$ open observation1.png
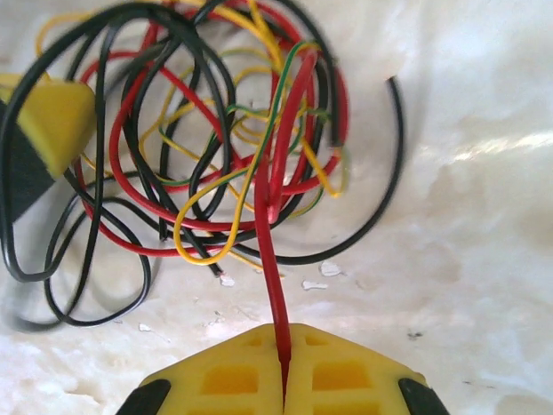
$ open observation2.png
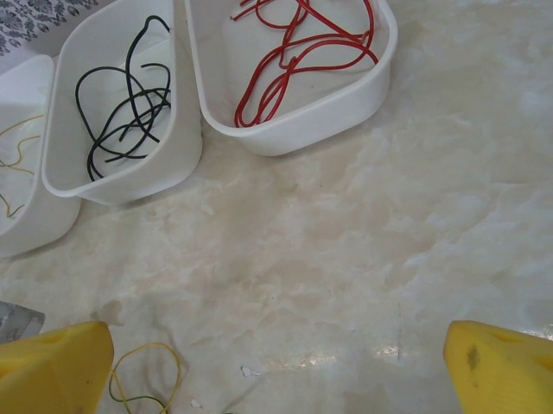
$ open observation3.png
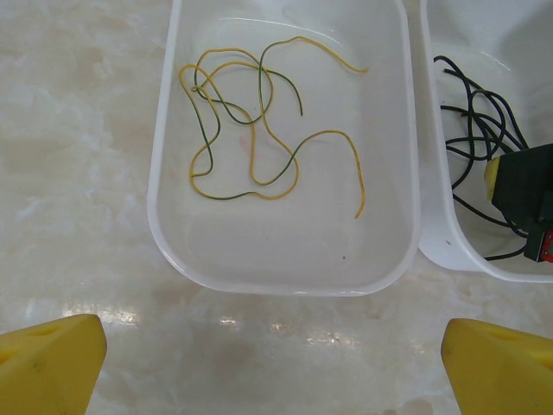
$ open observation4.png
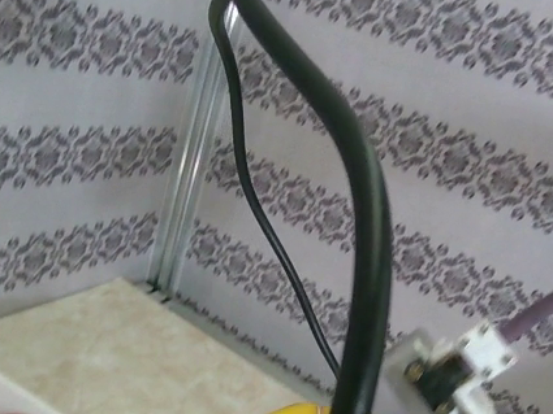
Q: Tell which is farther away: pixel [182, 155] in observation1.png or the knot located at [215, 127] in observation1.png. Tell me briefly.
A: Pixel [182, 155] in observation1.png is farther.
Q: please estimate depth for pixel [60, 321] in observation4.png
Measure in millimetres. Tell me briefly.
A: About 651 mm from the camera.
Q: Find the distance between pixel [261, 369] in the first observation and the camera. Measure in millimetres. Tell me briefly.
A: It's 68 mm away.
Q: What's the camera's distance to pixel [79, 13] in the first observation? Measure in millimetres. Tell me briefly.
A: I'd estimate 161 mm.
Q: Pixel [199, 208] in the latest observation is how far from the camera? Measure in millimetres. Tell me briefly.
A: Estimated at 801 mm.
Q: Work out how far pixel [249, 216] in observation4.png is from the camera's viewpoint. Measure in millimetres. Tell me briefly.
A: Roughly 755 mm from the viewpoint.
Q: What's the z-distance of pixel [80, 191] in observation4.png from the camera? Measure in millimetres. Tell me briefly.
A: Depth: 654 mm.
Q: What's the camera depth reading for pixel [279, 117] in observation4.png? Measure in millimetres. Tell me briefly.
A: Somewhere near 704 mm.
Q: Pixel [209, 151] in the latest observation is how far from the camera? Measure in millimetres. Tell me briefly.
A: Roughly 772 mm from the viewpoint.
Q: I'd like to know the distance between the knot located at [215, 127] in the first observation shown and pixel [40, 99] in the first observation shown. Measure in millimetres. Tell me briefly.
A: About 60 mm, straight-line.
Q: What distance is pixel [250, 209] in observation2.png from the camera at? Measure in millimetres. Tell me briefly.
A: About 311 mm from the camera.
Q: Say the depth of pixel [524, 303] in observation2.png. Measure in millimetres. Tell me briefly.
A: That's 213 mm.
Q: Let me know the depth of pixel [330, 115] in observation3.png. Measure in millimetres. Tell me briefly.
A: Approximately 286 mm.
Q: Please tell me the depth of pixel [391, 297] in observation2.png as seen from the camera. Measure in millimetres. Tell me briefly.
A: Pixel [391, 297] in observation2.png sits about 243 mm away.
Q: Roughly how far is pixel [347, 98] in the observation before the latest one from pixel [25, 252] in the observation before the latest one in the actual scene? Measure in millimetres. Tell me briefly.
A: About 268 mm, straight-line.
